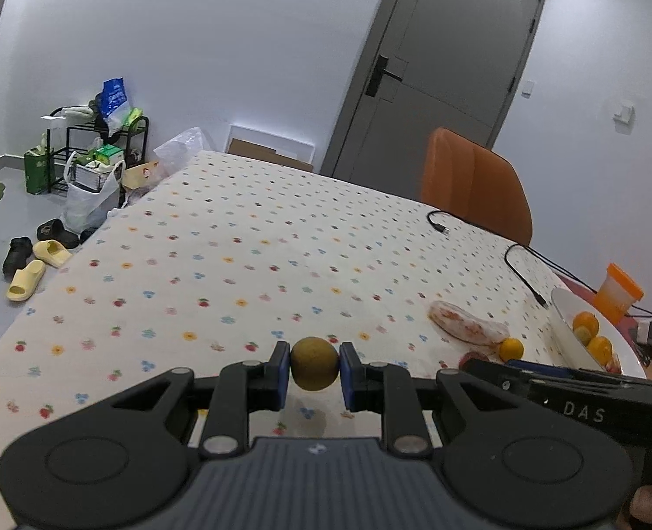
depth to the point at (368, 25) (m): 1.30
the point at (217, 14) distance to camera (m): 1.21
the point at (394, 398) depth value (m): 0.08
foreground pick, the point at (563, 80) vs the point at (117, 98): point at (563, 80)
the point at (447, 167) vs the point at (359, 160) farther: point at (359, 160)
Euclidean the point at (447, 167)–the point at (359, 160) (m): 1.11
